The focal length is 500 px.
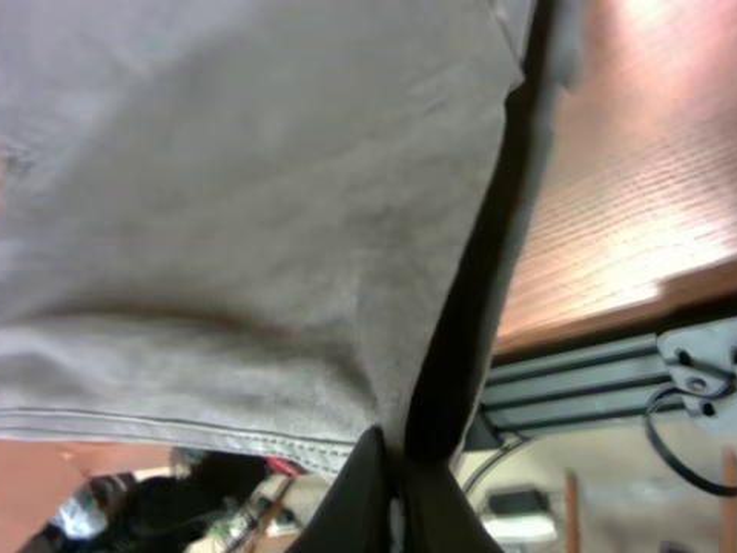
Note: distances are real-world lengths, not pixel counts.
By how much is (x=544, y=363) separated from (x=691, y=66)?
0.576ft

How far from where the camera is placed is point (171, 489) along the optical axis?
0.437 m

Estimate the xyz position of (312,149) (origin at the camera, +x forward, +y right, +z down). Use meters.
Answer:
(0.320, -0.035, -0.081)

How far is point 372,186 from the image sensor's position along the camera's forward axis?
310 millimetres

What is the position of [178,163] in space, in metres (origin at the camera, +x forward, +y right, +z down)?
(0.352, -0.131, -0.079)

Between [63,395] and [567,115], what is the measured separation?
373mm

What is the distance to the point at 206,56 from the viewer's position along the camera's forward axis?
0.327 m

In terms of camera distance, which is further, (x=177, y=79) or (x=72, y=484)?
(x=72, y=484)

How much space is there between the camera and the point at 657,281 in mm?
262

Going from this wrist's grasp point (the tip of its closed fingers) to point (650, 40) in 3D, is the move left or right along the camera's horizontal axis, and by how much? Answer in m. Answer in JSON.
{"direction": "right", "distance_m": 0.121}

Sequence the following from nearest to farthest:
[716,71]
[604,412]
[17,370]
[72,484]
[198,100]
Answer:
[716,71], [604,412], [198,100], [17,370], [72,484]

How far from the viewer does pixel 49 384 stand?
362mm

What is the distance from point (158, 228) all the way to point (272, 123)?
0.361 feet

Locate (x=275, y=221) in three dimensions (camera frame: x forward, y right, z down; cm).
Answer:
(33.1, -6.0, -3.6)

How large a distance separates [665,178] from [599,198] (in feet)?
0.105

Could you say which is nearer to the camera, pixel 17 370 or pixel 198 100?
pixel 198 100

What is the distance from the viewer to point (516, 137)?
0.259 meters

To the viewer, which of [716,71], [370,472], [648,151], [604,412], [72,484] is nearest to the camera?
[370,472]

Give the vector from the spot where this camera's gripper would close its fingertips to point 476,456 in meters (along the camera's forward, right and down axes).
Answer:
(0.268, 0.075, 0.098)

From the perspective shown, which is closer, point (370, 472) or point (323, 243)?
point (370, 472)

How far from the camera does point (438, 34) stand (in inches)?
10.22

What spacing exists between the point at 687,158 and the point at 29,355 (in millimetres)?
431

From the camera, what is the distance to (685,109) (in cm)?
22.0

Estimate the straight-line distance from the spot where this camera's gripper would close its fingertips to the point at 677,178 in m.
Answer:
0.219

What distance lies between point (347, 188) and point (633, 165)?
0.163 m

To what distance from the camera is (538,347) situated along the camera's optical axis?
0.317 meters

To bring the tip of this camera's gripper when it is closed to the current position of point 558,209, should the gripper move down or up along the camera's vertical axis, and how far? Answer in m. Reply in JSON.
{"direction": "up", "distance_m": 0.071}
